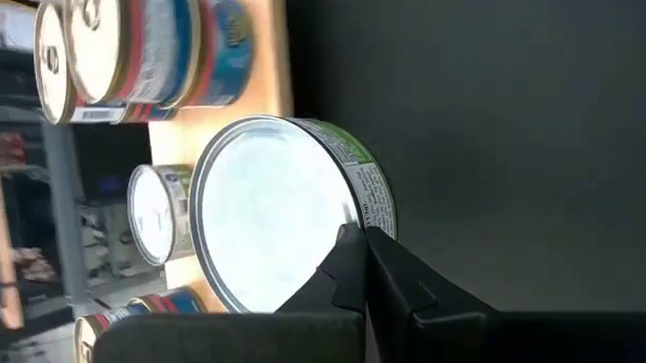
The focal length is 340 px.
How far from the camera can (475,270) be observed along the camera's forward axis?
0.633 ft

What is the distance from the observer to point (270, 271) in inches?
5.36

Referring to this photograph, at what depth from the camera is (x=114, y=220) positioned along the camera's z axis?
2.55 metres

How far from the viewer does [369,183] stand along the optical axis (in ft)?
0.38

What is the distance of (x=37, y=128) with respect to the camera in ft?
6.96

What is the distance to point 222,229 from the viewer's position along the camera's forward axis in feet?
0.49

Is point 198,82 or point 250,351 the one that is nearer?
point 250,351

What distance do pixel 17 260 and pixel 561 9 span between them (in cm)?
276.2

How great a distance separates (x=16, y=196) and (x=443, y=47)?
2.67 metres

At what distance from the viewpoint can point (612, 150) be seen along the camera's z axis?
148 millimetres

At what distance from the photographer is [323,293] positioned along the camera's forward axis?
64 millimetres

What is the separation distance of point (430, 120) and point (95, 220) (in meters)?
2.81

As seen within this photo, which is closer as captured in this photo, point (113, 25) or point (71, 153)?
point (113, 25)

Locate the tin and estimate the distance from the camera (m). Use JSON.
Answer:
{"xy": [271, 215], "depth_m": 0.133}

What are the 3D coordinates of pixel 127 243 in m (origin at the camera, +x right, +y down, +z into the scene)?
(-1.505, 0.480, 2.642)

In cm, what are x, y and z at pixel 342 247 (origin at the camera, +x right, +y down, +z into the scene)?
(0.5, 1.7, 8.7)

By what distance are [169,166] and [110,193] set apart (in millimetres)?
2106
